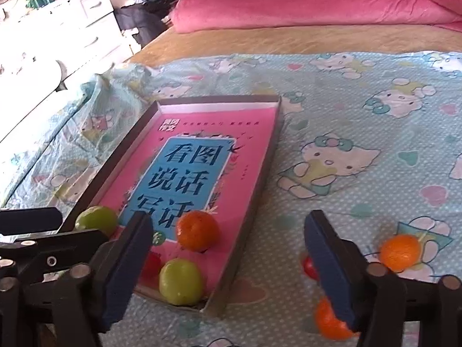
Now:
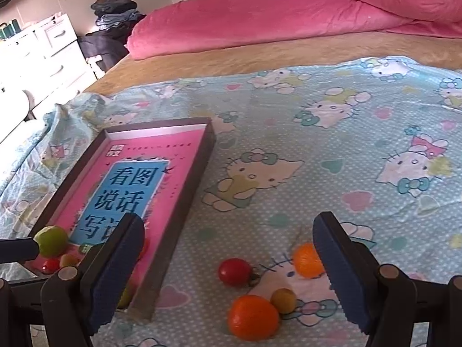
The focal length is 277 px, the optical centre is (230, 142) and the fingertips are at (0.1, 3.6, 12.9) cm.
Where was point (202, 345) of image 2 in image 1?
[283, 346]
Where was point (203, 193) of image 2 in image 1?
[278, 176]
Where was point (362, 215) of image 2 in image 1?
[439, 210]
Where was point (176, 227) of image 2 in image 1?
[251, 212]
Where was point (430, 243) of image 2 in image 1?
out of view
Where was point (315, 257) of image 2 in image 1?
[405, 251]
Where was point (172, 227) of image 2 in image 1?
[249, 212]
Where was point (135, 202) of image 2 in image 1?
[199, 183]
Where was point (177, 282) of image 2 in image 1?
[253, 275]
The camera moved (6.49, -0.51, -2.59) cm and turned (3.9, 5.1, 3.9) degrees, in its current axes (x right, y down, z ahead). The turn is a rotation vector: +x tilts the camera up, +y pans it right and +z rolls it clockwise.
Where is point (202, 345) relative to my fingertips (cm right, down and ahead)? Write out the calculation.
In image 1: (283, 346)
Lens distortion: too large to triangulate
Depth by eye ~ 19.7 cm
Right of the camera ~ -2.5 cm
Down from the camera ~ 18.1 cm
From the fingertips = (right, down, depth) - fingertips = (-2.5, 18.1, 19.7) - (0.1, 3.6, 12.9) = (-2.6, 14.5, 6.8) cm
Is that point where the fingertips would close? no
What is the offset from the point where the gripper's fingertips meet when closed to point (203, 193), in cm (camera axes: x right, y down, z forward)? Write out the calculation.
In image 1: (278, 176)
Lens distortion: small
Without the rotation = (278, 176) rotated by (-3.9, -5.1, -3.9) degrees = (256, 192)
Shift in x = 256 - 203 = 53 px
Pixels from centre = 256 - 230 = 26 px
Depth = (focal length * move right - pixels from centre * move ahead) / shift = (277 * 6.49 - 26 * (-2.59)) / 53 = (1797.73 - (-67.34)) / 53 = 1865.07 / 53 = 35.2 cm
Right of the camera = (x - centre x) * depth / focal length = (203 - 230) * 35.2 / 277 = -3.4 cm
Down from the camera = (y - centre y) * depth / focal length = (193 - 142) * 35.2 / 277 = 6.5 cm
From the fingertips = (right, down, depth) - fingertips = (-3.4, 6.5, 35.2) - (0.1, 3.6, 12.9) = (-3.5, 2.9, 22.3) cm
Is that point where the fingertips would close? no
